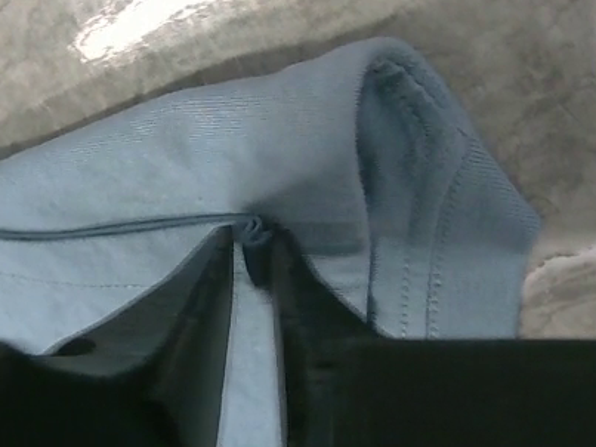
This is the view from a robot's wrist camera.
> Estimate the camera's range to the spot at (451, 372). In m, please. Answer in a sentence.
The spot at (451, 372) sits about 0.034 meters away.
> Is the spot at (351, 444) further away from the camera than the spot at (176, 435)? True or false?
false
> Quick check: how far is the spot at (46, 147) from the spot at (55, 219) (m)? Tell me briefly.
Roughly 0.022 meters in a straight line.
